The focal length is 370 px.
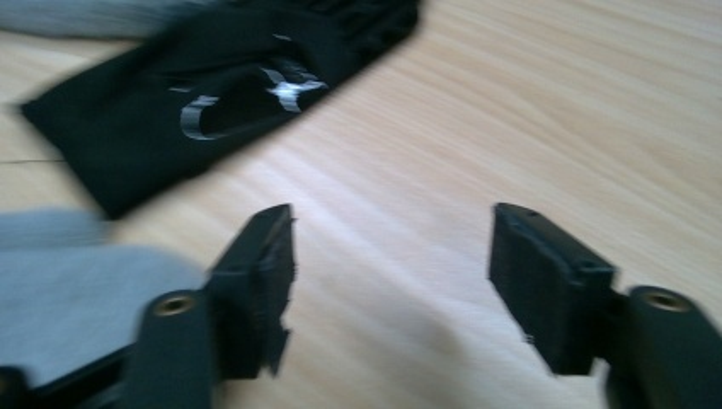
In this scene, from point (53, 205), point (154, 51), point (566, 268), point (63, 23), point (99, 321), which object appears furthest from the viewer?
point (63, 23)

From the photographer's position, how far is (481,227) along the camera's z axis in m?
0.150

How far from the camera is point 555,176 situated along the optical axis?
0.163 m

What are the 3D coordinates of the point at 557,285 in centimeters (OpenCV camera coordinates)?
(3.8, 1.5, 7.1)

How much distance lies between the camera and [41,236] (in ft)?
0.471

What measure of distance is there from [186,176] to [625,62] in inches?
9.32

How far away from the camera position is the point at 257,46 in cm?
18.6

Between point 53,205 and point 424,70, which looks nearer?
point 53,205

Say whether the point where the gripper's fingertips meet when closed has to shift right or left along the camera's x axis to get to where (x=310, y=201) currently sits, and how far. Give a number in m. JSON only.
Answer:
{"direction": "left", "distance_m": 0.029}

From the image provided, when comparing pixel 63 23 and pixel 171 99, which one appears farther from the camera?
pixel 63 23

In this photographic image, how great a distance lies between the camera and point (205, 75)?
0.571 ft

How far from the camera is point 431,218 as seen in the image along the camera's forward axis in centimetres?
15.1

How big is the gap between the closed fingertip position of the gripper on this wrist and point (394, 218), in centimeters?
3.9

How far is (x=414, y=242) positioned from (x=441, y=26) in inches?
5.68

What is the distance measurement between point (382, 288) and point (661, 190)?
0.131 metres

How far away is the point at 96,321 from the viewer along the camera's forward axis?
4.99 inches

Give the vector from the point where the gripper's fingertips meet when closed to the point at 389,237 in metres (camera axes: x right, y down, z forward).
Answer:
(0.003, 0.005, 0.034)

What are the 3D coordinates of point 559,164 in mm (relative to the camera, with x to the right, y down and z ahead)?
(90, -19, 166)

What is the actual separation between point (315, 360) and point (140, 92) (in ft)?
0.465

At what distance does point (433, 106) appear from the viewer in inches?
7.26

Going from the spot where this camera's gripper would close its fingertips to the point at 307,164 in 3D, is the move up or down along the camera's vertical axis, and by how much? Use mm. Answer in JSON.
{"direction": "up", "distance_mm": 27}

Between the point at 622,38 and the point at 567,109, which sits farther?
the point at 622,38

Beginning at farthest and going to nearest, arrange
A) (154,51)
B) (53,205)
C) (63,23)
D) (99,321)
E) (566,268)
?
(63,23), (154,51), (53,205), (99,321), (566,268)

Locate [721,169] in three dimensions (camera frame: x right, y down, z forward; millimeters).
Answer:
(163, -16, 166)

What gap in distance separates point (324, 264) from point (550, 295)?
8.5 centimetres

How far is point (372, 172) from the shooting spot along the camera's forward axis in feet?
0.535

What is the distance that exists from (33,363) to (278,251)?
10.5cm
